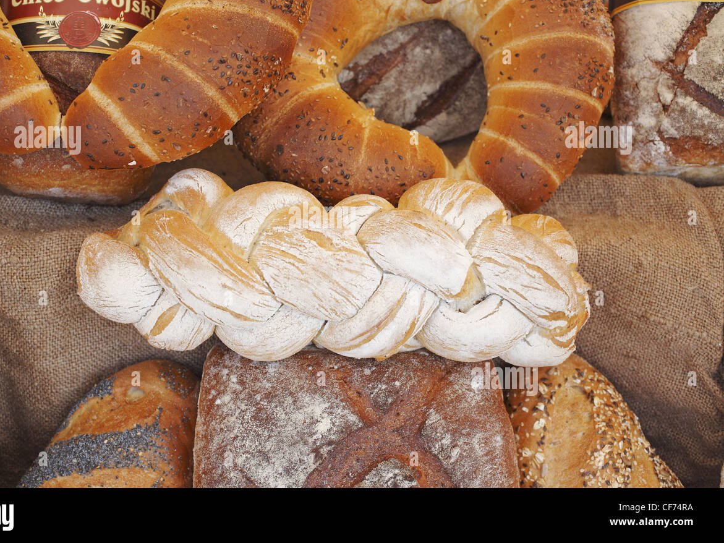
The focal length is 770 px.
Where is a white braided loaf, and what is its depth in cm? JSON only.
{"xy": [338, 273], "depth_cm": 50.6}
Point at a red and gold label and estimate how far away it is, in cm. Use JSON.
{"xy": [77, 13], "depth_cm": 58.5}
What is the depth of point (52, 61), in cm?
58.6
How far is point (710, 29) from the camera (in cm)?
65.2
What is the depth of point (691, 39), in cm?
65.7
